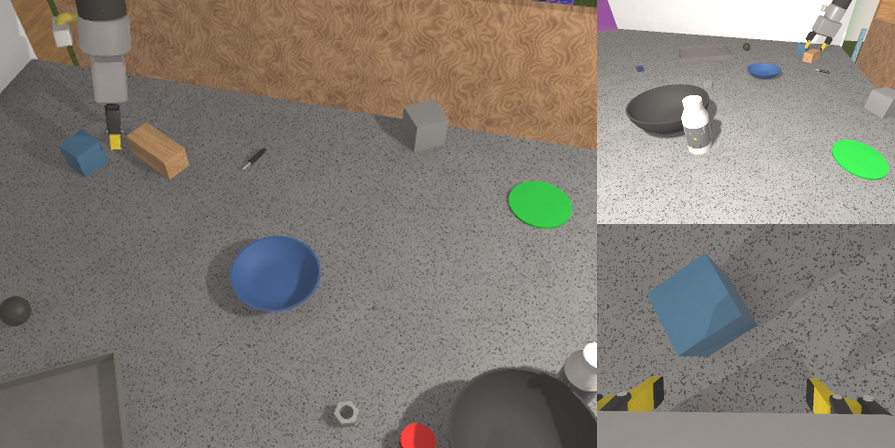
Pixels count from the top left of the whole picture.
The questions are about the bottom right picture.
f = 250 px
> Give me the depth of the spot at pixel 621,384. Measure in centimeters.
21.2
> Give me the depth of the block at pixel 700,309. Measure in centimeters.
14.9
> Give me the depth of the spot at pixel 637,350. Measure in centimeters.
21.1
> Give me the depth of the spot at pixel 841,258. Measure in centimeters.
17.6
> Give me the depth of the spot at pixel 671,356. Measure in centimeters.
20.3
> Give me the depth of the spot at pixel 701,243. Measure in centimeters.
20.5
